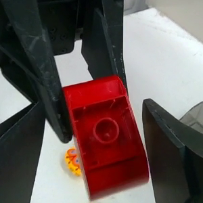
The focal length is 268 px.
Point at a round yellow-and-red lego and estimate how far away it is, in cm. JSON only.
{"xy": [71, 160], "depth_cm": 52.5}
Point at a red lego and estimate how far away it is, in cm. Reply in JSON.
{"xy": [105, 137], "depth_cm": 13.8}
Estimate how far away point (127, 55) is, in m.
0.823
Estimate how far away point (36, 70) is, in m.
0.157
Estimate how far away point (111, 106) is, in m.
0.144
